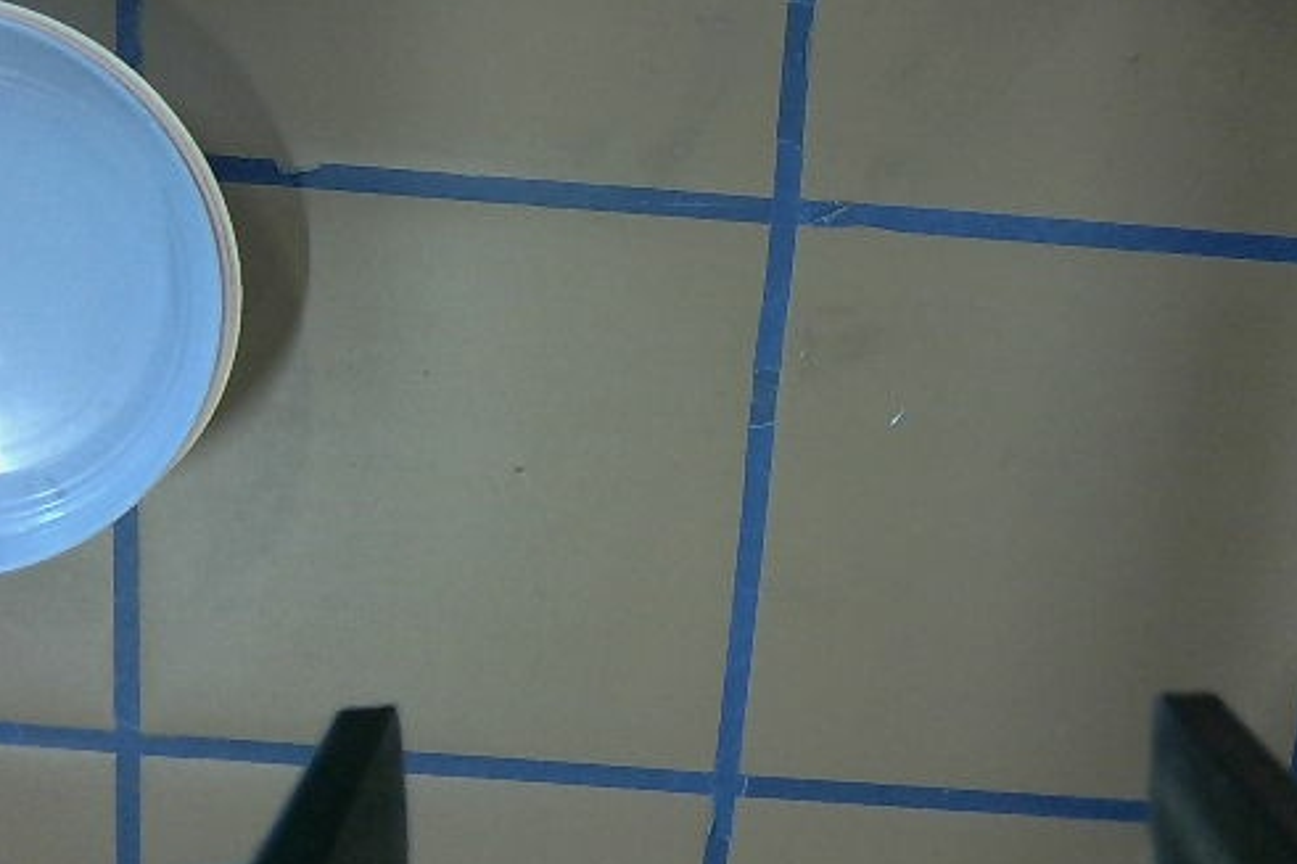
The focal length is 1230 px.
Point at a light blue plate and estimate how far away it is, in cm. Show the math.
Position in the image: (35, 270)
Edges: (33, 14), (33, 561)
Size in pixels = 561 - 14 = 547 px
Actual size ≈ 19.7 cm
Distance from the camera = focal length × actual size / size in pixels = 1230 × 19.7 / 547 = 44.3 cm
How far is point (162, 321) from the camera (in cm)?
45.1
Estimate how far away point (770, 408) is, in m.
0.469
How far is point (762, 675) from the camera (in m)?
0.490
